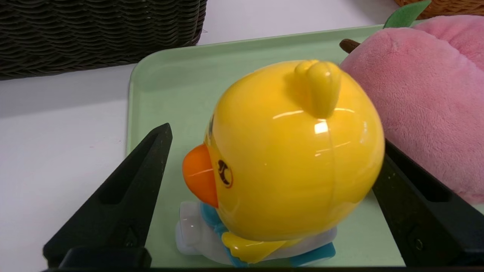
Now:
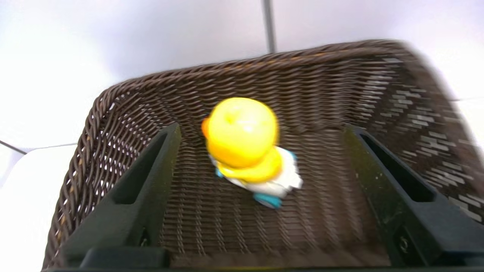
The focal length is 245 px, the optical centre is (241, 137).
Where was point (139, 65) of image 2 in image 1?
out of view
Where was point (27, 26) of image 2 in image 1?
out of view
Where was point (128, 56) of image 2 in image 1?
out of view
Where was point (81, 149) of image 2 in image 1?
out of view
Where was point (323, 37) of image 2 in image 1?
out of view
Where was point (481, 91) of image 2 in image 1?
out of view
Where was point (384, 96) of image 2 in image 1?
out of view
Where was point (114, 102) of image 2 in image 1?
out of view
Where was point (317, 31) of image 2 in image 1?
out of view
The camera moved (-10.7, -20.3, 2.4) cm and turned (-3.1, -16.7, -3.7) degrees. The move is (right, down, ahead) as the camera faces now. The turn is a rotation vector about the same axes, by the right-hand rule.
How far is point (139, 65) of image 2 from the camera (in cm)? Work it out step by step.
Match in image 1: out of view, so can't triangulate
Depth by eye ≈ 23.9 cm
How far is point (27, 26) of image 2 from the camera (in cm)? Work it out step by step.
Match in image 1: out of view, so can't triangulate
Depth by eye ≈ 20.8 cm
